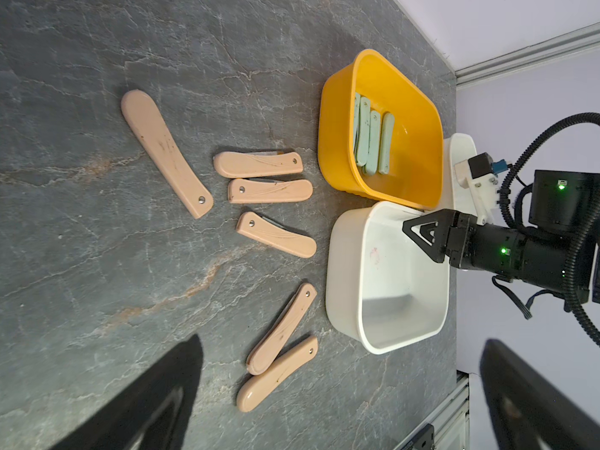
does the tool need to go right to center on the empty white box @ <344, 275>
True or false?
Answer:
true
Give the straight-line distance between the yellow storage box @ <331, 90> and the tool tip. [metres] A rough figure will do.
Answer:
0.30 meters
Find the depth of the empty white box @ <344, 275>. [metres] A rough figure will do.
Answer:
0.33 meters
